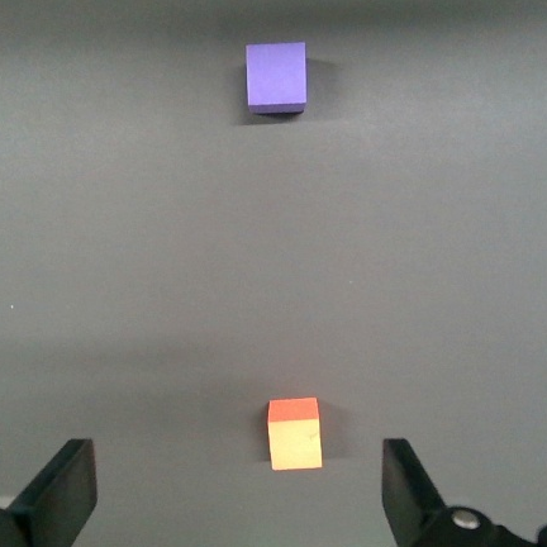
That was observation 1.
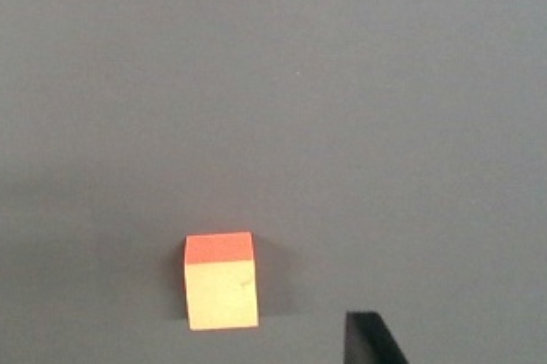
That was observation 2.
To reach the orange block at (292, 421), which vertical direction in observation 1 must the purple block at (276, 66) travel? down
